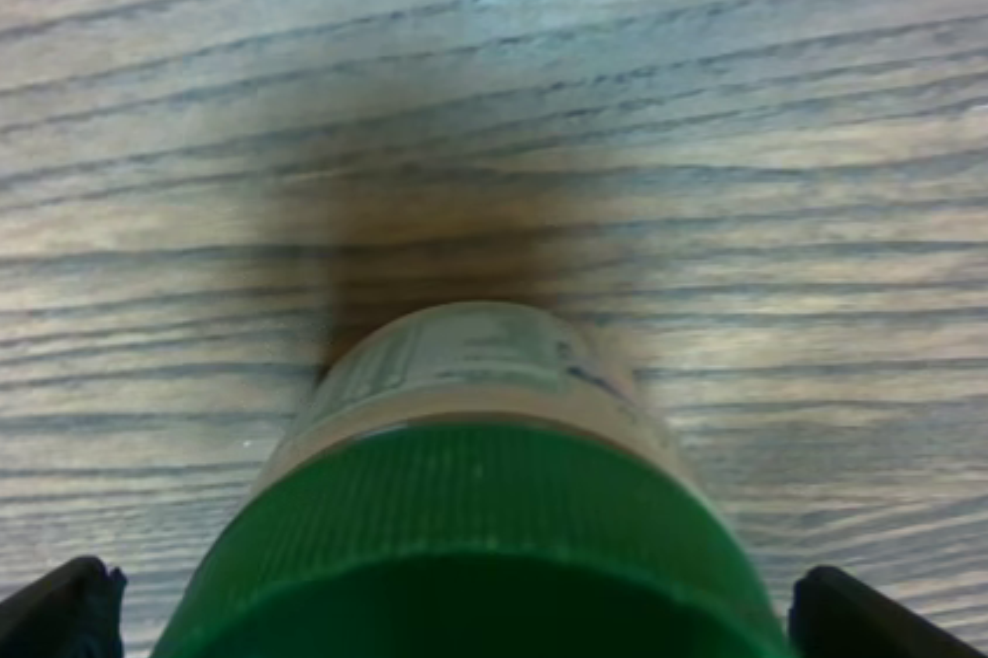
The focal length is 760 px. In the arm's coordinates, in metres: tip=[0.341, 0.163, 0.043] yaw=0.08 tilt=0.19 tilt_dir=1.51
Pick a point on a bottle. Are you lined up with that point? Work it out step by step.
Bottle: pixel (483, 539)
Going straight down, the gripper lands at: (469, 447)
Error right in the image ≈ 0.000 m
Error up in the image ≈ 0.027 m, ignoring height (the point only appears below the landing spot because of the viewpoint)
Image right, in the arm's axes = (cos(yaw), sin(yaw)) = (cos(0.08), sin(0.08)) = (0.997, 0.080)
Image up, in the arm's axes = (-sin(yaw), cos(yaw)) = (-0.080, 0.997)
Move = error right × image right + error up × image up = 0.000 × (0.997, 0.080) + 0.027 × (-0.080, 0.997) = (-0.002, 0.027) m
Goal = tip + move = (0.341, 0.163) + (-0.002, 0.027) = (0.339, 0.190) m
Length of the move = √((-0.002)² + 0.027²) = 0.027 m
Lined up (within 0.02 m)? 0.027 ≥ 0.02, so no
